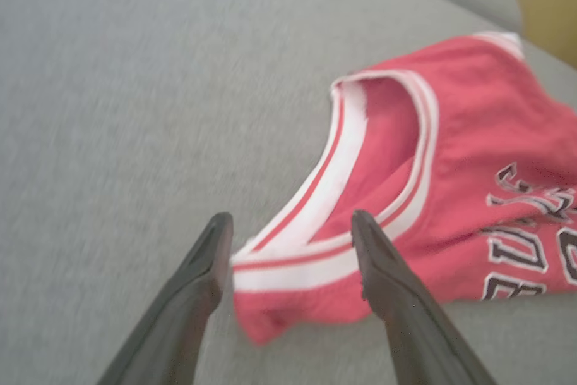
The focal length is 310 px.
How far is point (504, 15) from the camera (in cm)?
57.7
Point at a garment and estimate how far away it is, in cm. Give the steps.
Pixel: (509, 207)
Endpoints: (461, 37), (463, 298)
Apparent size = √((463 − 461)² + (298 − 37)²) = 261 px
Real size ≈ 16.9 cm
Depth = focal length × real size / apparent size = 310 × 16.9 / 261 = 20.1 cm
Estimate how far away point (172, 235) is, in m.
0.148
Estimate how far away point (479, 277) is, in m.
0.177
